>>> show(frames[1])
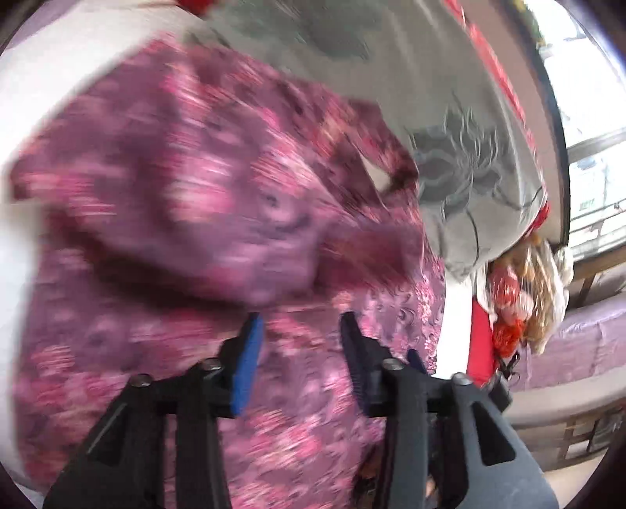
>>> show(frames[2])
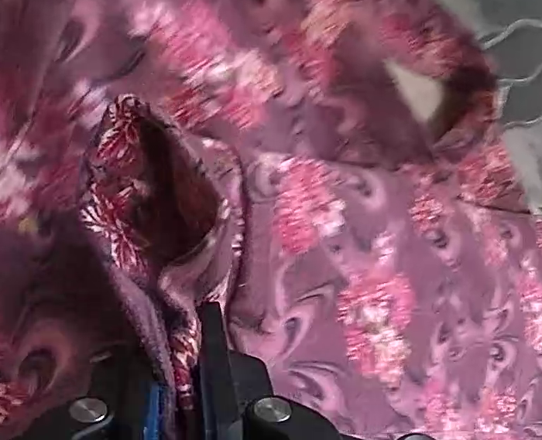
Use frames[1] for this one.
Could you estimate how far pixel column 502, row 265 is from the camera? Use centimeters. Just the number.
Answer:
71.2
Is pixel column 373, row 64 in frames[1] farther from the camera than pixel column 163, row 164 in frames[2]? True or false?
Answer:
True.
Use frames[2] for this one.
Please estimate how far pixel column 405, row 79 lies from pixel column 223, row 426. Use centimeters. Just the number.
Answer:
20.0
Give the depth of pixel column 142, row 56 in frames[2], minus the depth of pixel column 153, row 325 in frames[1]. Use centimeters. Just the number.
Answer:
3.8
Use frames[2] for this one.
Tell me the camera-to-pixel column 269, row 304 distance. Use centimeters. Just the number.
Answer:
17.8
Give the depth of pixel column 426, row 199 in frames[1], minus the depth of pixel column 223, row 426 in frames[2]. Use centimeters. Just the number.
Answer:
22.2
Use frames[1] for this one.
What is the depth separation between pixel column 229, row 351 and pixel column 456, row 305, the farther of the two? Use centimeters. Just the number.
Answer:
37.7
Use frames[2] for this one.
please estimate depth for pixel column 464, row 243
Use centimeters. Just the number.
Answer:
27.7
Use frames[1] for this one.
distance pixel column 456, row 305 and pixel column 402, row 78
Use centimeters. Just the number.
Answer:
47.0
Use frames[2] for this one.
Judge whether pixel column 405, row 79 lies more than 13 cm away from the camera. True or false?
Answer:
True.
